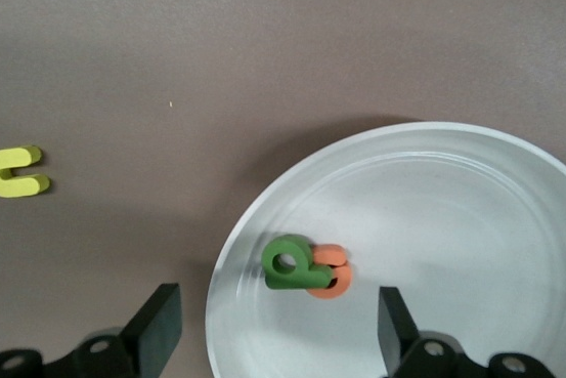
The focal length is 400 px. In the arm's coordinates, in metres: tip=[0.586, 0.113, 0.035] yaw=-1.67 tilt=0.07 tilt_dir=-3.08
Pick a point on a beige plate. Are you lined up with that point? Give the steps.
Beige plate: pixel (552, 217)
Where the gripper would land: (284, 275)
Offset right in the picture ≈ 0.126 m
Offset up in the picture ≈ 0.025 m
Picture right, in the arm's axes = (cos(yaw), sin(yaw)) = (cos(-1.67), sin(-1.67)) = (-0.099, -0.995)
Picture up, in the arm's axes = (-sin(yaw), cos(yaw)) = (0.995, -0.099)
Move = offset right × picture right + offset up × picture up = 0.126 × (-0.099, -0.995) + 0.025 × (0.995, -0.099) = (0.012, -0.128) m
Target = tip + move = (0.586, 0.113) + (0.012, -0.128) = (0.598, -0.015) m
Length of the move = √(0.012² + (-0.128)²) = 0.129 m
Lined up (within 0.02 m)? 0.129 ≥ 0.02, so no
